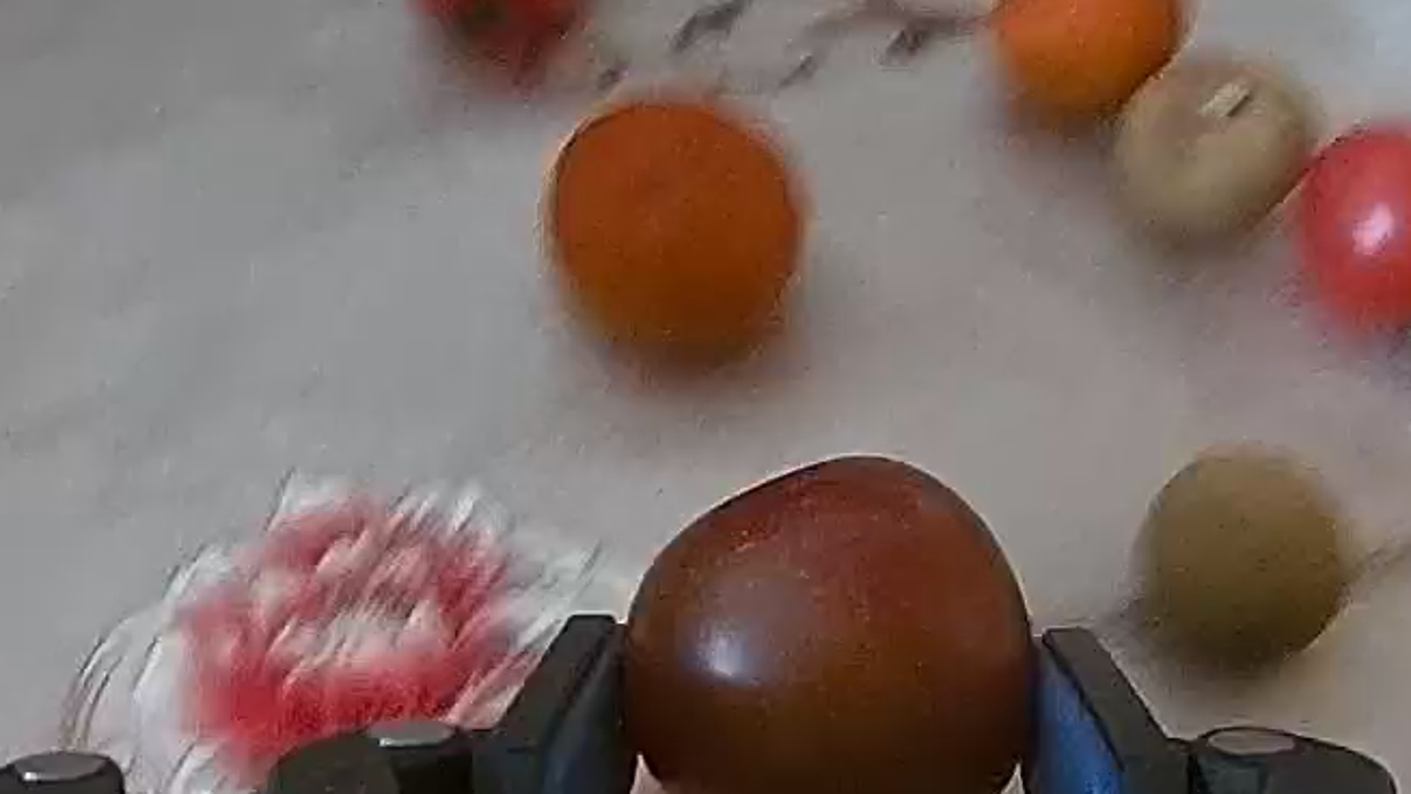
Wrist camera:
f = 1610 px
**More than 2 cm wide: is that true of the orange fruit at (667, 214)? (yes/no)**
yes

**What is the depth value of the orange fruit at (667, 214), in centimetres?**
around 20.7 cm

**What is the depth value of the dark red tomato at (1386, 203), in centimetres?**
around 21.1 cm

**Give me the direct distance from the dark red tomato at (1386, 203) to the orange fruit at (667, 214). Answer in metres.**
around 0.097 m

